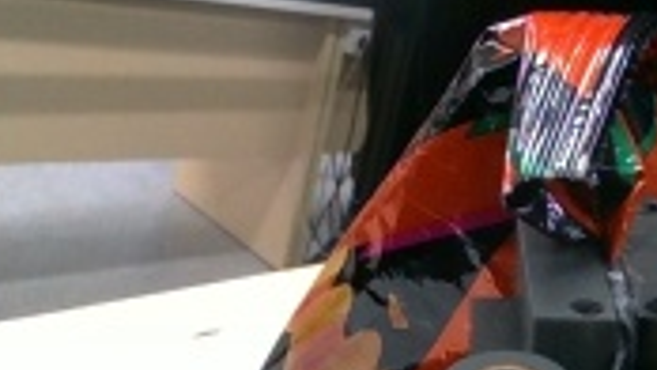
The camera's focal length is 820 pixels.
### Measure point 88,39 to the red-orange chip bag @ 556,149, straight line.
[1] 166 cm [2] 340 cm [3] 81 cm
1

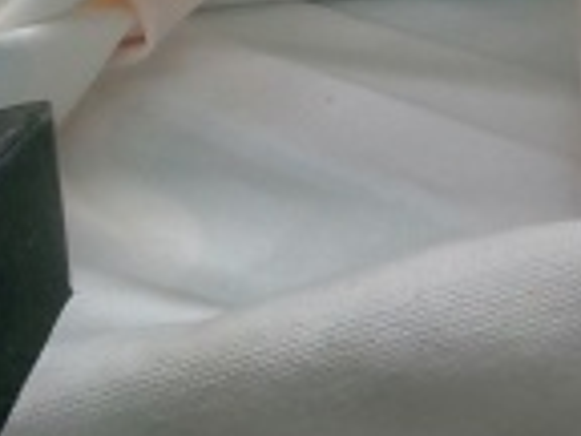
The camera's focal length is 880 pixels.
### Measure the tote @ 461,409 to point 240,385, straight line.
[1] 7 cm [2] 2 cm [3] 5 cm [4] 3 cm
4

